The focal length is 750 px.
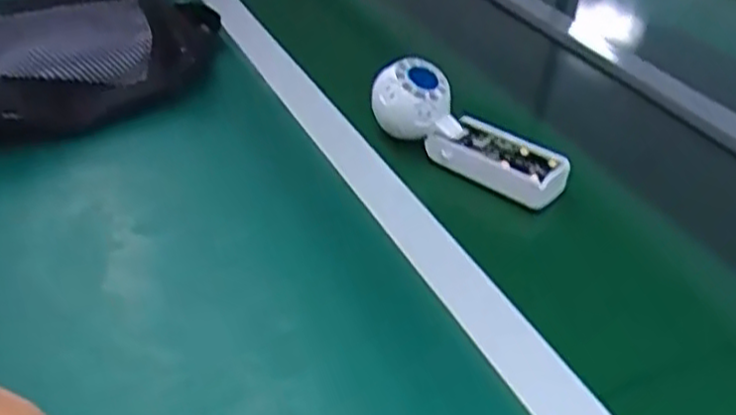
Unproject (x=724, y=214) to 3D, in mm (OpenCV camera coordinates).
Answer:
(647, 14, 1361)

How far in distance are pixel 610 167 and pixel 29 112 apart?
1.093 m

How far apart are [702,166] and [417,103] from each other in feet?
2.994

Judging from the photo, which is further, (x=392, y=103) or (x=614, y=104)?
(x=614, y=104)

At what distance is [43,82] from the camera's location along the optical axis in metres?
0.554

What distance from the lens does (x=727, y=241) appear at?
139.2 cm

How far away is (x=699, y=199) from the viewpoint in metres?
1.328

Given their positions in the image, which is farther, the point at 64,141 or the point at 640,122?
the point at 640,122

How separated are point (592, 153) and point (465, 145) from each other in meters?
0.889

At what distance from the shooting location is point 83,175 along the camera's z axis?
0.550 meters

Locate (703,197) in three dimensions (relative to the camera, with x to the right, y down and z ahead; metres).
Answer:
(0.596, -0.018, 1.331)

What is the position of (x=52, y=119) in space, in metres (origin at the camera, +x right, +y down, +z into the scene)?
(-0.238, -0.066, 0.565)

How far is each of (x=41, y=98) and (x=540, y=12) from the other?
1.062m

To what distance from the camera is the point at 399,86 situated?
1.967 feet

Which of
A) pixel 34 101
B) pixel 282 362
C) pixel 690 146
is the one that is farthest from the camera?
pixel 690 146

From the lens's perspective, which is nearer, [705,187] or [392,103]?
[392,103]

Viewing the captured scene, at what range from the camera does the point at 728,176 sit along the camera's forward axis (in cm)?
131.9

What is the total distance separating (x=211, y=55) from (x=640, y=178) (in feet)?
3.054

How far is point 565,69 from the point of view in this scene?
1.367 m

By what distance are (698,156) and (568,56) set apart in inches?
11.34

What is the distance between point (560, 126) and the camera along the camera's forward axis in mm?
1432

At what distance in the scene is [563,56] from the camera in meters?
1.344

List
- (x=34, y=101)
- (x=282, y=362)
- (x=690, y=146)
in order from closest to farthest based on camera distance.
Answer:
(x=282, y=362) < (x=34, y=101) < (x=690, y=146)
